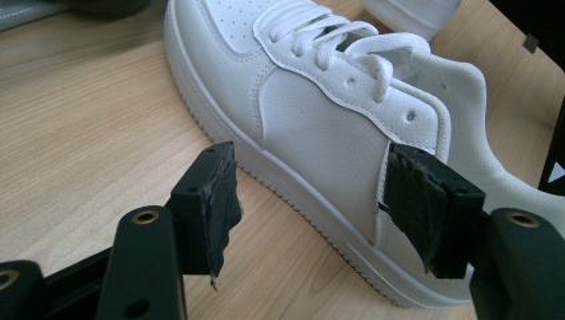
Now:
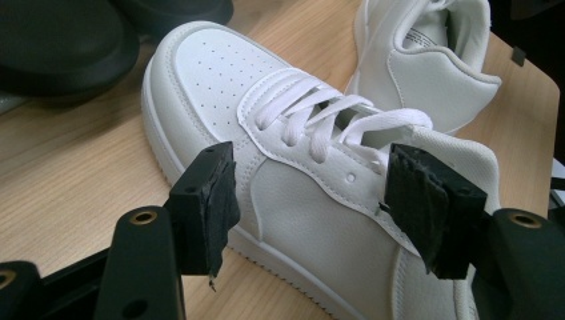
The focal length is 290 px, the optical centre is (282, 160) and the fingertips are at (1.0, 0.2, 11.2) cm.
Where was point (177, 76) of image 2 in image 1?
out of view
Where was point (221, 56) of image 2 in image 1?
out of view
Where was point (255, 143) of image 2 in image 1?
[267, 53]
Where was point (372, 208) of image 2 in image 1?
[367, 107]
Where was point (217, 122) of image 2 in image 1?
[234, 35]
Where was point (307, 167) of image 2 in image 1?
[312, 74]
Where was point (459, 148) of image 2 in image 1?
[451, 68]
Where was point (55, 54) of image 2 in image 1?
out of view
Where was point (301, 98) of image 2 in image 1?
[312, 20]
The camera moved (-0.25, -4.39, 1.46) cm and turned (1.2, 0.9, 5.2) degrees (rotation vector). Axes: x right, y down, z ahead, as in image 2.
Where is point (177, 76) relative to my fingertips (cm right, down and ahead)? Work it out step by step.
Match in image 1: out of view, so can't triangulate
Estimated depth ≈ 15.4 cm
Right of the camera = (x - centre x) × depth / focal length = (177 - 282) × 15.4 / 290 = -5.6 cm
Down from the camera = (y - centre y) × depth / focal length = (76 - 160) × 15.4 / 290 = -4.5 cm
Offset = (right, down, depth) - fingertips = (-5.6, -4.5, 15.4) - (1.0, 0.2, 11.2) = (-6.6, -4.7, 4.2) cm
Between the fingers? no
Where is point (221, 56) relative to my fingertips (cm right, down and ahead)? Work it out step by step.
Match in image 1: out of view, so can't triangulate
Estimated depth ≈ 16.5 cm
Right of the camera = (x - centre x) × depth / focal length = (221 - 282) × 16.5 / 290 = -3.5 cm
Down from the camera = (y - centre y) × depth / focal length = (56 - 160) × 16.5 / 290 = -5.9 cm
Offset = (right, down, depth) - fingertips = (-3.5, -5.9, 16.5) - (1.0, 0.2, 11.2) = (-4.5, -6.1, 5.3) cm
Between the fingers? no
